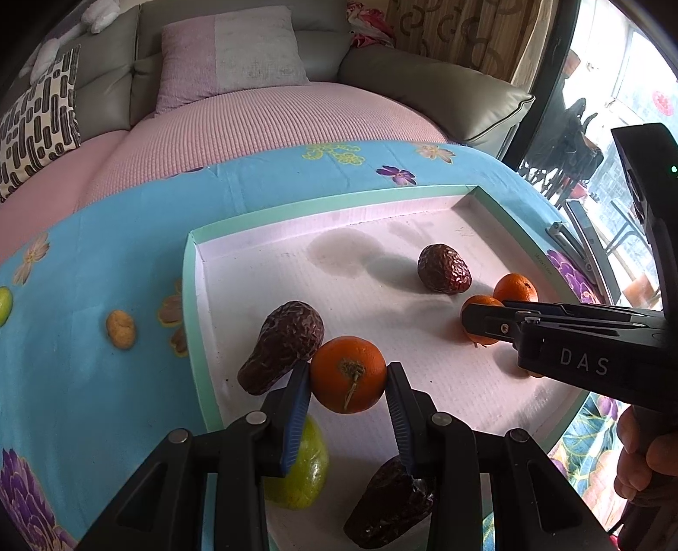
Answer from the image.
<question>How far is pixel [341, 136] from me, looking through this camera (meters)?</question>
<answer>0.389 m</answer>
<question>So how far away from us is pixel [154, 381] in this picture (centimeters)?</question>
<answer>12.7 cm</answer>
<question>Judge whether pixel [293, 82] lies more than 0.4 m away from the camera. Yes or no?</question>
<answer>yes</answer>
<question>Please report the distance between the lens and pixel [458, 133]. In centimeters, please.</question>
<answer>48.4 cm</answer>
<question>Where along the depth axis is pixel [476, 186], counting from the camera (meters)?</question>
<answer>0.259 m</answer>
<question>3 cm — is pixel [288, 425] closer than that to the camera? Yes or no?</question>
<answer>no</answer>
